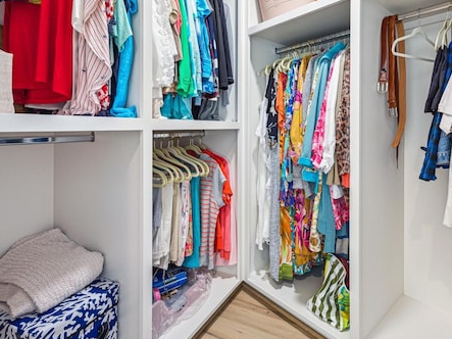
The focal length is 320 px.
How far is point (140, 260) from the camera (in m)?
1.256
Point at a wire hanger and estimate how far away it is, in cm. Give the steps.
Location: (410, 36)
Edges: (391, 50), (431, 40)
Apparent size = √((431 − 391)² + (50 − 40)²) = 41 px
Physical size ≈ 17.4 cm
Distance = focal length × physical size / apparent size = 320 × 17.4 / 41 = 135.8 cm
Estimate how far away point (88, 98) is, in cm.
113.5
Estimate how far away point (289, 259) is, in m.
1.811
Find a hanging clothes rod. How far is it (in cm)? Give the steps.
Location: (313, 42)
Edges: (275, 52), (349, 33)
Apparent size = √((349 − 275)² + (52 − 33)²) = 76 px
Physical size ≈ 42.7 cm
Distance = focal length × physical size / apparent size = 320 × 42.7 / 76 = 179.8 cm
